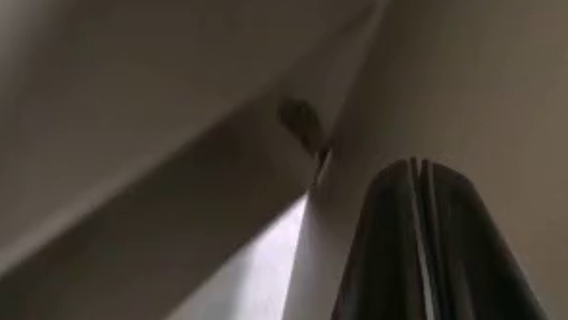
- please estimate depth for the spot at x=374, y=33
1: 0.275m
2: 0.545m
3: 0.070m
4: 0.139m
- 2: 0.545m
- What is the distance between the camera and the spot at x=309, y=153?
1: 0.452m
2: 1.393m
3: 0.957m
4: 0.657m
- 4: 0.657m
- Estimate the real-world distance between the spot at x=374, y=33 and the spot at x=362, y=83.
1: 0.013m
2: 0.007m
3: 0.026m
4: 0.051m
- 4: 0.051m
- Camera-wise, the spot at x=216, y=93 or the spot at x=29, y=178, which is closer?
1: the spot at x=29, y=178
2: the spot at x=216, y=93
- 1: the spot at x=29, y=178
- How far back from the lens is the spot at x=362, y=83?
1: 0.348m
2: 0.958m
3: 0.578m
- 3: 0.578m
- Can you tell how far the spot at x=77, y=78 is from the camera?
1: 0.859m
2: 0.405m
- 2: 0.405m
- What depth does the camera see the spot at x=232, y=180 at?
1: 1.245m
2: 0.411m
3: 0.716m
4: 2.166m
- 3: 0.716m
- How far are the spot at x=216, y=93 and the spot at x=232, y=180 from each other?
1: 0.545m
2: 0.301m
3: 0.166m
- 2: 0.301m
